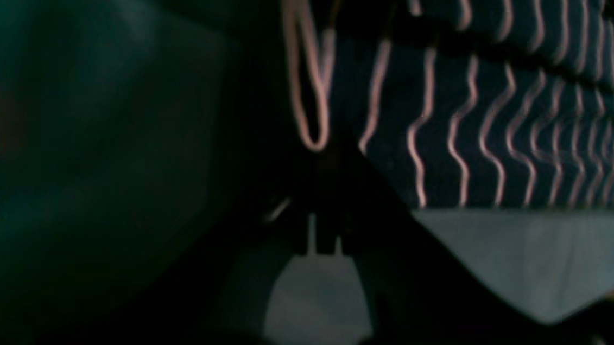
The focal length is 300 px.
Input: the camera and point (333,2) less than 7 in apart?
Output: yes
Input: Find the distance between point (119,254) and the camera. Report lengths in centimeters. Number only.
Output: 9.2
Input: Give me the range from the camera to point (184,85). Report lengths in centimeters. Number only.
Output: 9.6
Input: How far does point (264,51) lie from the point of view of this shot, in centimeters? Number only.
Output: 10.3
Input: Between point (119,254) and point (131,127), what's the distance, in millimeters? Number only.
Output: 39
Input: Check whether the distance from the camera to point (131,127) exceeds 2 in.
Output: yes
